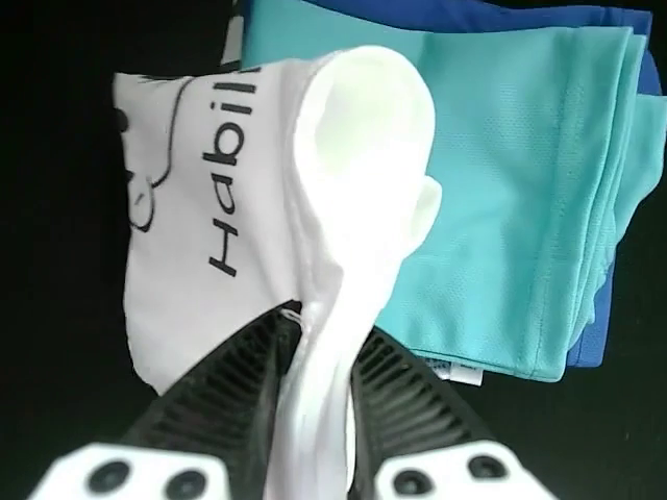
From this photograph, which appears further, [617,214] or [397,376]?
[617,214]

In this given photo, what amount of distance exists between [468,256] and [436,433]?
0.435ft

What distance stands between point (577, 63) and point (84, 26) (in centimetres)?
22.8

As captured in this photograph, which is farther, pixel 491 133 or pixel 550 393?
pixel 550 393

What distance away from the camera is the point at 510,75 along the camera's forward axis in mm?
197

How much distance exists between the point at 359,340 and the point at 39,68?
221 millimetres

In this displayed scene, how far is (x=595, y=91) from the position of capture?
0.597 feet

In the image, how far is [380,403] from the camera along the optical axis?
3.72 inches

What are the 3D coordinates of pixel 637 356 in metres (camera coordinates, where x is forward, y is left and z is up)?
(0.294, -0.192, -0.071)

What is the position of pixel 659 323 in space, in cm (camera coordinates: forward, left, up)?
(29.5, -20.6, -5.0)

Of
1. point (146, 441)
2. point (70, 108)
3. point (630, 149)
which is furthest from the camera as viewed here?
point (70, 108)

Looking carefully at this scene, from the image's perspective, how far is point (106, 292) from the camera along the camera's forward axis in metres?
0.24

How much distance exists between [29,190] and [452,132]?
206 mm

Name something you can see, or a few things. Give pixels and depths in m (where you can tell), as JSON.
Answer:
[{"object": "folded turquoise mesh shirt", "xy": [511, 199]}, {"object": "royal-blue folded shirt", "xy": [584, 345], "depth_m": 0.221}]

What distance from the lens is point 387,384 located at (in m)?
0.10

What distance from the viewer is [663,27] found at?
0.29 meters

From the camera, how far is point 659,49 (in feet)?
0.94

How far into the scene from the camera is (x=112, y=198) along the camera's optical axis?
24.3 centimetres
